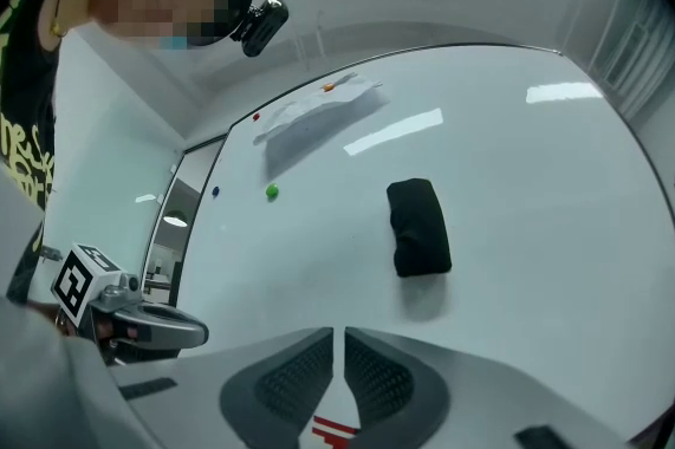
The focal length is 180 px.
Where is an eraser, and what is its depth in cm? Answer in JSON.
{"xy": [419, 228], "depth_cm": 17.3}
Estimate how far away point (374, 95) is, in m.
0.323
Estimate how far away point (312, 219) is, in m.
0.284
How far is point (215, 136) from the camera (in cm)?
141.3
